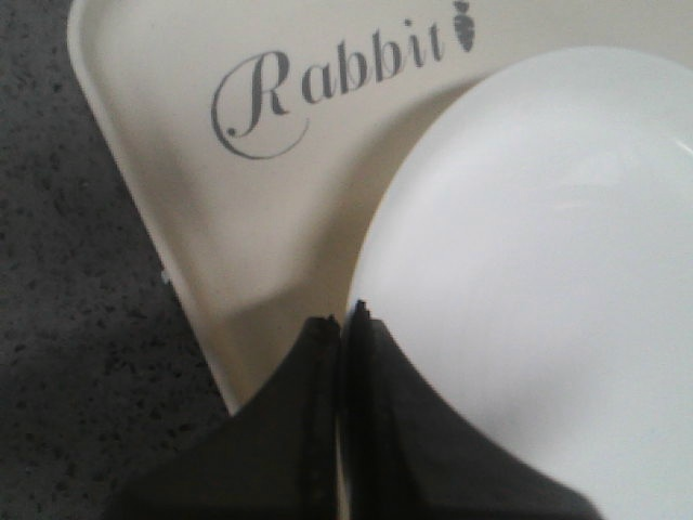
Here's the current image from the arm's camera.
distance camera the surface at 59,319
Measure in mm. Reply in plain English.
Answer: The surface at 59,319 appears at a camera distance of 136 mm.
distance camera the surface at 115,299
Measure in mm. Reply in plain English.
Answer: The surface at 115,299 appears at a camera distance of 140 mm.
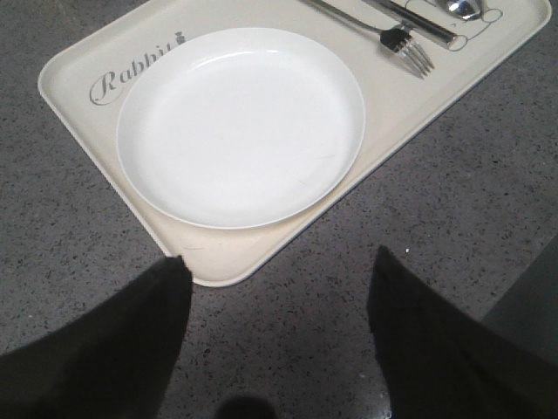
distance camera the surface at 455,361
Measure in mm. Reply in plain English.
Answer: The surface at 455,361 appears at a camera distance of 75 mm.
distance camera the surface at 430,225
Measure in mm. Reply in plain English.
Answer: The surface at 430,225 appears at a camera distance of 286 mm.
